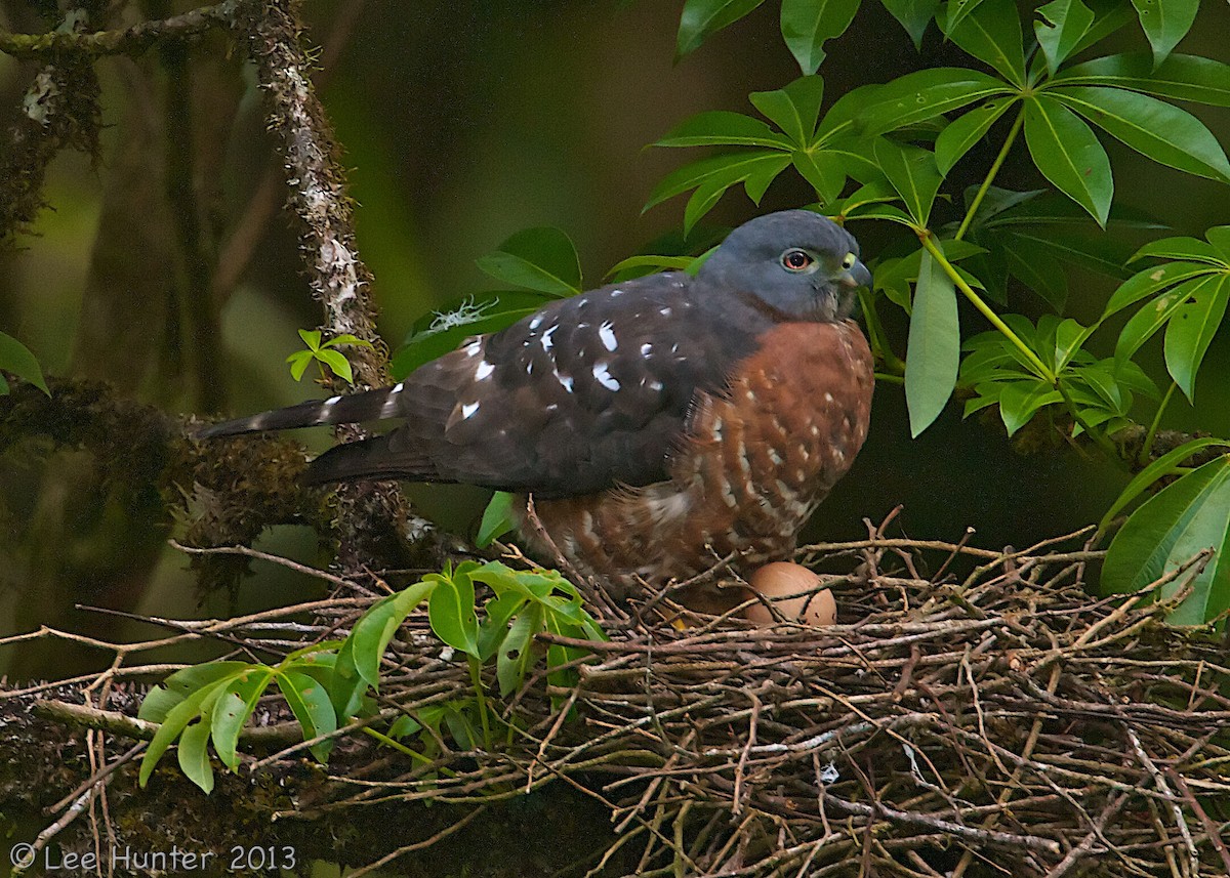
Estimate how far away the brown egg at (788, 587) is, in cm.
790.7
